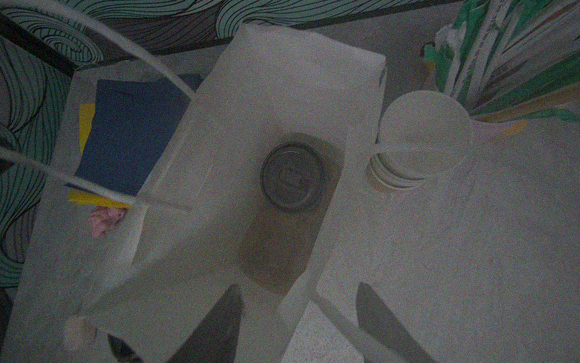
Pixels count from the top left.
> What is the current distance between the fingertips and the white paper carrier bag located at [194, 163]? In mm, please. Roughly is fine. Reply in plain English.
The white paper carrier bag located at [194, 163] sits 123 millimeters from the gripper's fingertips.
